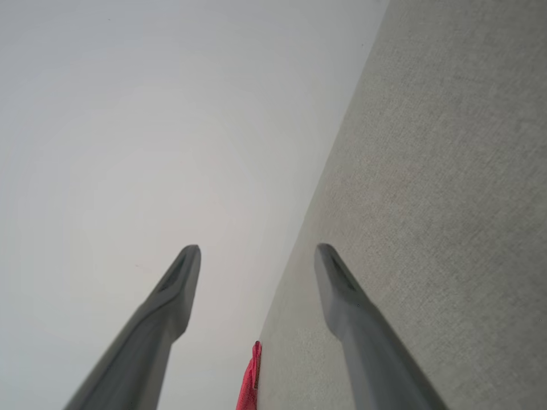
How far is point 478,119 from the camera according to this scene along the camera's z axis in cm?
16.7

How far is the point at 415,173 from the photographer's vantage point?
209 mm

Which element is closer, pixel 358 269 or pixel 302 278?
pixel 358 269

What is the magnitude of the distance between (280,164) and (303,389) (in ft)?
1.287

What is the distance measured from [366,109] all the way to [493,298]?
218mm

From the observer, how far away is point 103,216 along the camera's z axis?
1.970ft

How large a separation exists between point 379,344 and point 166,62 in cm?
53.2

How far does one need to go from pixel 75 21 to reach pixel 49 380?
3.694ft

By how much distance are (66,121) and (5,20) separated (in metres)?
0.179

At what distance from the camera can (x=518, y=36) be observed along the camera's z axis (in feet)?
0.494

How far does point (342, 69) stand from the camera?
0.497 meters

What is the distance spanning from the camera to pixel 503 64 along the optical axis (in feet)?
0.516

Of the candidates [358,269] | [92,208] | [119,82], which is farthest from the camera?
[92,208]

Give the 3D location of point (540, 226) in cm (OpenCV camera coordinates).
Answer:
(11.9, 1.0, 13.0)

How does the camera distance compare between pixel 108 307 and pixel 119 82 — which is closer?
pixel 119 82

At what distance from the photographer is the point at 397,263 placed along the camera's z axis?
211mm

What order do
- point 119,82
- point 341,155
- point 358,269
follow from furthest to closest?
1. point 119,82
2. point 341,155
3. point 358,269

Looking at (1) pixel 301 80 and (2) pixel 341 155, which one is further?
(1) pixel 301 80

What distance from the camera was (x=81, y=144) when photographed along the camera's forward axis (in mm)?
518

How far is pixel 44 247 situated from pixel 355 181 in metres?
0.741

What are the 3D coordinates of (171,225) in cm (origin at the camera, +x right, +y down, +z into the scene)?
(-23.7, 4.9, 63.5)

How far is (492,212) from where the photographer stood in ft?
0.497

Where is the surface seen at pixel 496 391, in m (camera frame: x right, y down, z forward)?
(0.106, 0.089, 0.137)
